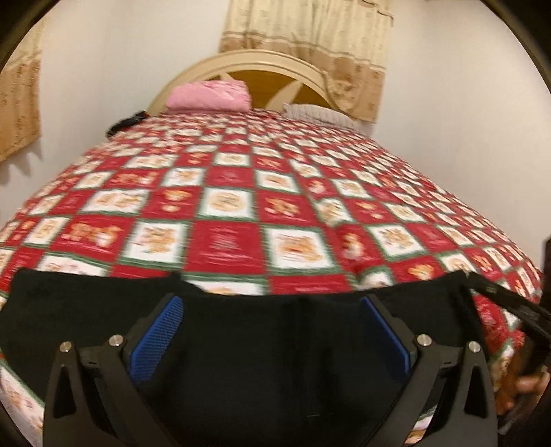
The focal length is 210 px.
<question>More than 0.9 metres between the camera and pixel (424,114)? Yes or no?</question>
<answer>Yes</answer>
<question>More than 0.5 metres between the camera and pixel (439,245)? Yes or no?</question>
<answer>No</answer>
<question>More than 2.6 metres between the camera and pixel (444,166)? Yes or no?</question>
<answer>No</answer>
